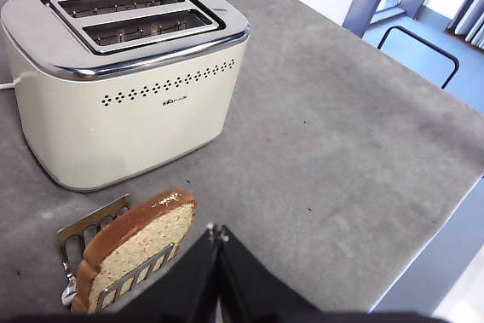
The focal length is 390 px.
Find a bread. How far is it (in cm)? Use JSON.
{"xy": [139, 241], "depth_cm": 29.2}
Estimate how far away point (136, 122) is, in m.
0.41
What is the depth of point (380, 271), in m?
0.47
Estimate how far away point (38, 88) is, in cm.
35.3
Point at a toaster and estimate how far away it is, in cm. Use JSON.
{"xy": [122, 83], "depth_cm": 35.9}
